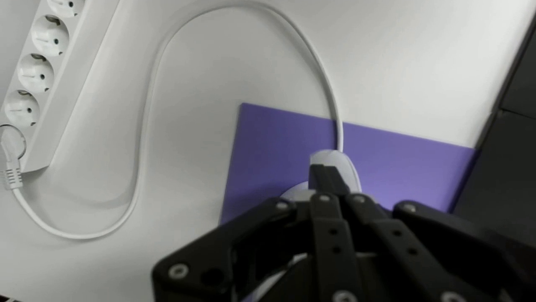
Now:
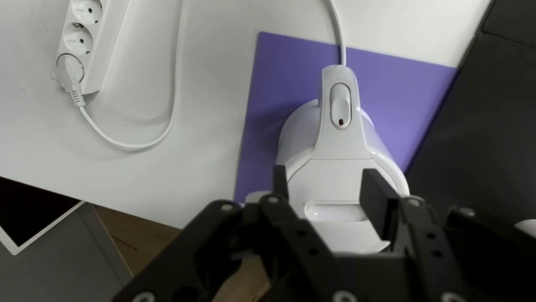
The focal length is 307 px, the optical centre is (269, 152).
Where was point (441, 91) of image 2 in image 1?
[458, 175]
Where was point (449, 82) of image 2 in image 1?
[467, 165]
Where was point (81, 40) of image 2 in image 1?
[29, 109]
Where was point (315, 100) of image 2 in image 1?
[306, 184]
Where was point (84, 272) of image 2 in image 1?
out of view
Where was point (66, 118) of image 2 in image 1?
[5, 198]
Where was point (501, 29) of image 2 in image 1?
[522, 106]
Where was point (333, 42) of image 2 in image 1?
[328, 116]
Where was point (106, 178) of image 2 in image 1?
[46, 273]
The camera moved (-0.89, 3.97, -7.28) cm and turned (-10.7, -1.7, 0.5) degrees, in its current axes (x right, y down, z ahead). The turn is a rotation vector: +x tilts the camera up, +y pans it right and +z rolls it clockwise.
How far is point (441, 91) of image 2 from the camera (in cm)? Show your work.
Match in image 1: (458, 175)
Lens distortion: small
Corrected for the turn = (458, 175) rotated by (10.7, 1.7, -0.5) degrees = (472, 116)
Disparity in x = 472 - 441 = 31 px
Pixels from centre = 472 - 269 = 203 px
Depth = (focal length × move right - pixels from centre × move ahead) / disparity = (307 × (-0.89) - 203 × (-7.28)) / 31 = (-273.23 - (-1477.84)) / 31 = 1204.61 / 31 = 38.9 cm
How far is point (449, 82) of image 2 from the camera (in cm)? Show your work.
Match in image 1: (467, 165)
Lens distortion: small
Corrected for the turn = (467, 165) rotated by (10.7, 1.7, -0.5) degrees = (482, 105)
Disparity in x = 482 - 449 = 33 px
Pixels from centre = 482 - 269 = 213 px
Depth = (focal length × move right - pixels from centre × move ahead) / disparity = (307 × (-0.89) - 213 × (-7.28)) / 33 = (-273.23 - (-1550.64)) / 33 = 1277.41 / 33 = 38.7 cm
